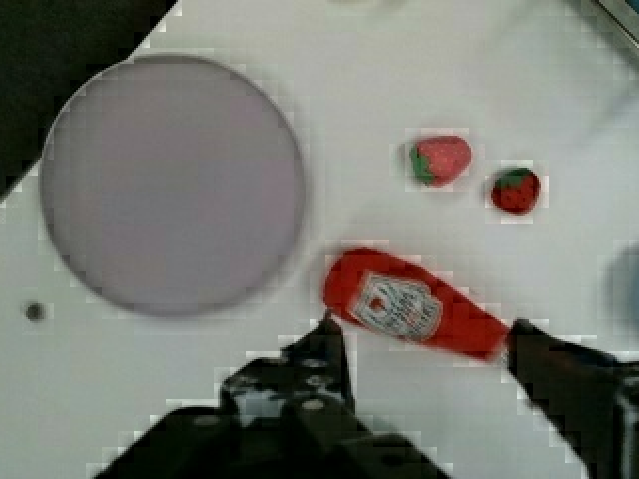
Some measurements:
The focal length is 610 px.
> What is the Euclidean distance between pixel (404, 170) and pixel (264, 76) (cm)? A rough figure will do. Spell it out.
fifteen centimetres
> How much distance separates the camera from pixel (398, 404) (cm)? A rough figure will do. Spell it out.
fifty-eight centimetres
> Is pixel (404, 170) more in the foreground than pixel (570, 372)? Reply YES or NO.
NO
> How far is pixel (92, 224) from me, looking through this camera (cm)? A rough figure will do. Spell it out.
fifty-four centimetres
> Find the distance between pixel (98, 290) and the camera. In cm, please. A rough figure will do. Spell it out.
fifty-four centimetres
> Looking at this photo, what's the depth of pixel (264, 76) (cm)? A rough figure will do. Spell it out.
fifty-six centimetres
